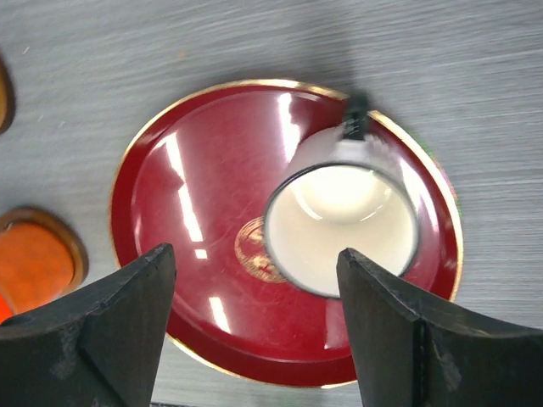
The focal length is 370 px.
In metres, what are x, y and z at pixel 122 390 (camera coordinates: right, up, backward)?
(-0.038, -0.048, -0.092)

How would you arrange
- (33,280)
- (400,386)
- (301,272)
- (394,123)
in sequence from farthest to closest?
(33,280) → (394,123) → (301,272) → (400,386)

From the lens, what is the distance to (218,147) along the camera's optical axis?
0.995 feet

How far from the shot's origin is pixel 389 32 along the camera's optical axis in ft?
0.81

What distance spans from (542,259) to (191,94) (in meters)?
0.30

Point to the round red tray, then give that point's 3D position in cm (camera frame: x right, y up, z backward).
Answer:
[187,170], at (-7.2, 2.9, -31.7)

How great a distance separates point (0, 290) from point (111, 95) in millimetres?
189

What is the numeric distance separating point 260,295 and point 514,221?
0.742ft

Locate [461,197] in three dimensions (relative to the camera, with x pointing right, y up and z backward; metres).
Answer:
(0.146, 0.005, -0.284)

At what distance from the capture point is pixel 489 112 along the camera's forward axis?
25.6cm

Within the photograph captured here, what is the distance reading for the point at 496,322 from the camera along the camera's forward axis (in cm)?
7.4

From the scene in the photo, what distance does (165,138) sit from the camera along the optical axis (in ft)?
1.01

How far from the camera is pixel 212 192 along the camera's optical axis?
0.32 meters

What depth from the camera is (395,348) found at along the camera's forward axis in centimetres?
8.5

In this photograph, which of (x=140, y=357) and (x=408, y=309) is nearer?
(x=408, y=309)

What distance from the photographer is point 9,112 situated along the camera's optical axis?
0.33 metres

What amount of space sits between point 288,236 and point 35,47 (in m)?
0.27

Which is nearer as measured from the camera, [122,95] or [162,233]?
[122,95]
